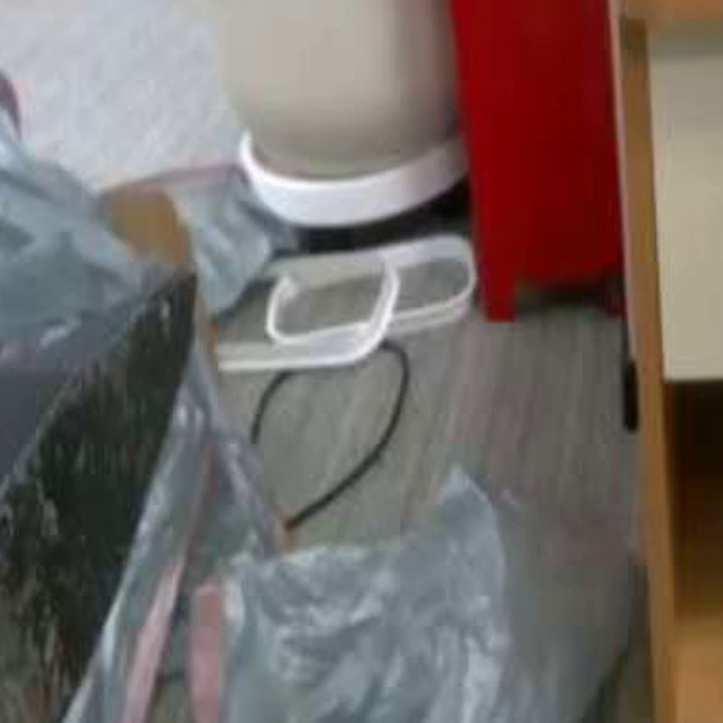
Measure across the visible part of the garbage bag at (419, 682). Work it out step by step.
Actual span ≈ 28.8 cm
Edges: (190, 676), (598, 688)
Apparent span = √((598 − 190)² + (688 − 676)²) = 408 px
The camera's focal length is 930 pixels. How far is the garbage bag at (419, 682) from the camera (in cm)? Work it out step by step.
Distance from the camera = focal length × actual span / apparent span = 930 × 28.8 / 408 = 65.6 cm
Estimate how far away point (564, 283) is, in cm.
105.6
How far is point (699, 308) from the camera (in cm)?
45.7
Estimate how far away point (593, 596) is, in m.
0.657
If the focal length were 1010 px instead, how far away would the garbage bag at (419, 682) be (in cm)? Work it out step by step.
Distance from the camera = focal length × actual span / apparent span = 1010 × 28.8 / 408 = 71.3 cm
